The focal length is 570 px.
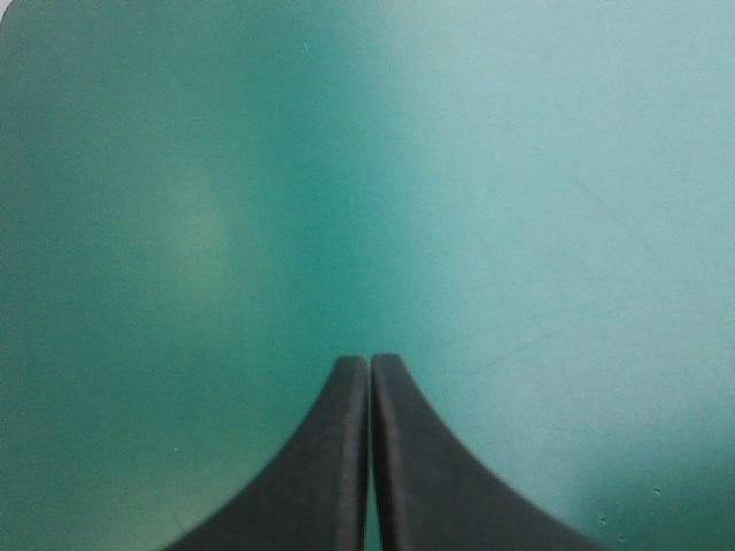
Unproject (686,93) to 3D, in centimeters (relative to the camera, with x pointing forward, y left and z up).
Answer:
(35.0, -19.6, 9.4)

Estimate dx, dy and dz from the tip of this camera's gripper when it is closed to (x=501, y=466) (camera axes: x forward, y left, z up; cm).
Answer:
(17.0, -6.8, -8.0)

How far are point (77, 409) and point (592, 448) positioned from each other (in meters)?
0.28

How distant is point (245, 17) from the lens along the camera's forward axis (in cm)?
42.3

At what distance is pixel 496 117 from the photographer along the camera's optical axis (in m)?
0.36

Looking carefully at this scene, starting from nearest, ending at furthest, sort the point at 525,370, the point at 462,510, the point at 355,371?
1. the point at 462,510
2. the point at 355,371
3. the point at 525,370

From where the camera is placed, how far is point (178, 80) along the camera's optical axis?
41.1 cm

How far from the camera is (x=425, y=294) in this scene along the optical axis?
32.8 cm

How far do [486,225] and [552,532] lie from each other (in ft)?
0.94

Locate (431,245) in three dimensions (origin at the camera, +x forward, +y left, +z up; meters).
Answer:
(0.338, -0.040, 0.001)

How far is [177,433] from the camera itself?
320 millimetres

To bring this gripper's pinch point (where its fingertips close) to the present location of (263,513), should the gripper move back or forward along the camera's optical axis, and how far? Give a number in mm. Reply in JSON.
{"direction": "back", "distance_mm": 54}

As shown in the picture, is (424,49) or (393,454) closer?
(393,454)

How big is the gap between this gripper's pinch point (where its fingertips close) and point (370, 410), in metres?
0.02

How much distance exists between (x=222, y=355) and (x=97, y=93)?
224mm

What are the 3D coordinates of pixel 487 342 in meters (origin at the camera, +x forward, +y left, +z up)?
(0.313, -0.068, -0.053)

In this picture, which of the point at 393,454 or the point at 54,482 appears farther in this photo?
the point at 54,482

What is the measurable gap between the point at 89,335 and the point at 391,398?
0.31 meters

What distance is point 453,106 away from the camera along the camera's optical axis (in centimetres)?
37.0

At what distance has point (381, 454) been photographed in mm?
91

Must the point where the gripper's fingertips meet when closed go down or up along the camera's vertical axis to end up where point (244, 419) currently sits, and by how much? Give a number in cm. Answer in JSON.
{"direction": "down", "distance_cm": 6.5}

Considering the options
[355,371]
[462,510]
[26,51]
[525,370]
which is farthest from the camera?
[26,51]

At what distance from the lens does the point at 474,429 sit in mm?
298

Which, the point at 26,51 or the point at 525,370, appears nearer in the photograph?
the point at 525,370

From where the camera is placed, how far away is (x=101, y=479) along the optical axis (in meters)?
0.32

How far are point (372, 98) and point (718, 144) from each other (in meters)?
0.21

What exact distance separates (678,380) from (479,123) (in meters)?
0.18
